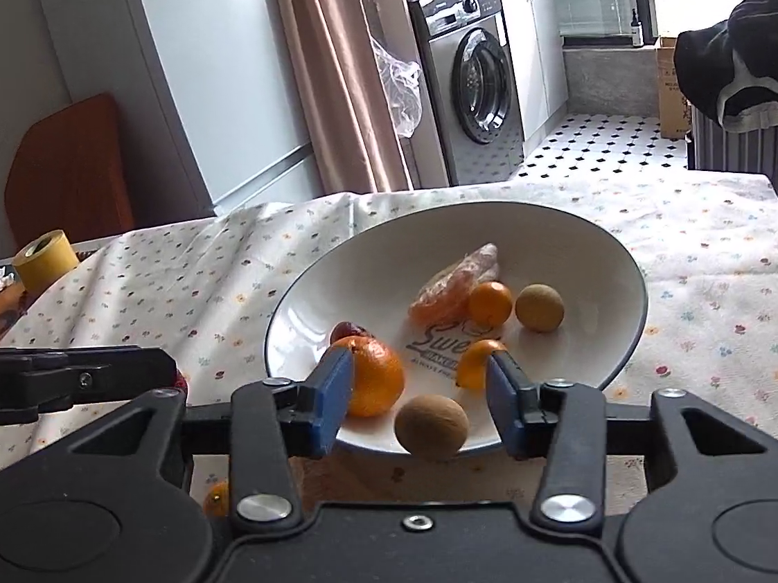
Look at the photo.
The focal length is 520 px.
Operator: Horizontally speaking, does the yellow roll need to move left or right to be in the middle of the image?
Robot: right
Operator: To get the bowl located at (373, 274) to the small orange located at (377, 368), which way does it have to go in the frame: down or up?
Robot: down
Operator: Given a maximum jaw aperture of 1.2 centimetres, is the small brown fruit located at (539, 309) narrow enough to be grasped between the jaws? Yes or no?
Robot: no
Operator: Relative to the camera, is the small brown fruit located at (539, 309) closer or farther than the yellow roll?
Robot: closer
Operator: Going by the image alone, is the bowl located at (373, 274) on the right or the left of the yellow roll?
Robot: right
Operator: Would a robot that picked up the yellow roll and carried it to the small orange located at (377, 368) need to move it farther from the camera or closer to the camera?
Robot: closer
